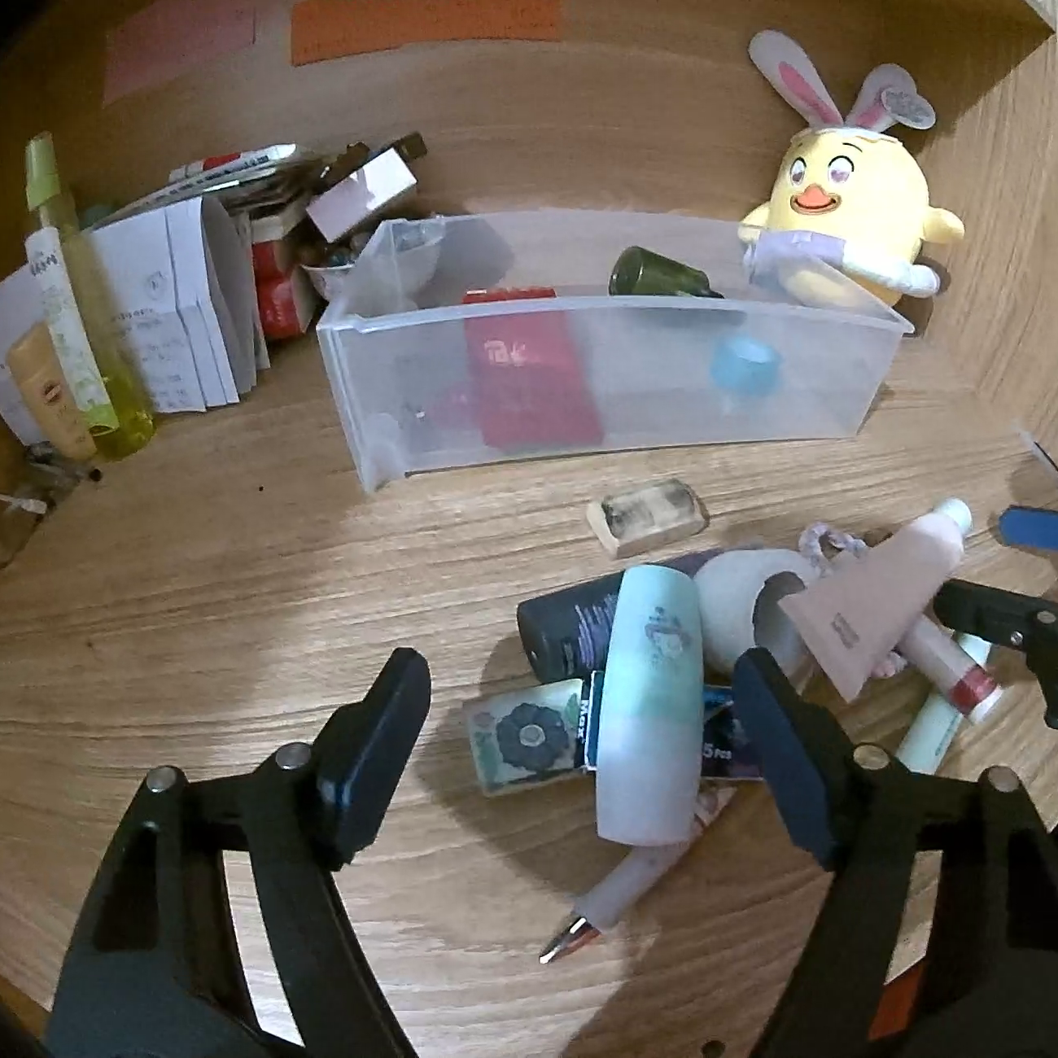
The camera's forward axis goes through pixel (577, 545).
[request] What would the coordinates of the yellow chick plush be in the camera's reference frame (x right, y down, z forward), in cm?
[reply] (20.4, -23.7, 28.2)
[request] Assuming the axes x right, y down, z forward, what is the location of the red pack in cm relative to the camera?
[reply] (-1.8, -5.4, 18.4)
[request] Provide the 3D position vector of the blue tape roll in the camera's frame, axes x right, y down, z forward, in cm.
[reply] (6.9, -6.7, 19.6)
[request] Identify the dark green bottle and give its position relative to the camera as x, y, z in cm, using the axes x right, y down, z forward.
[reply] (4.8, -15.0, 27.3)
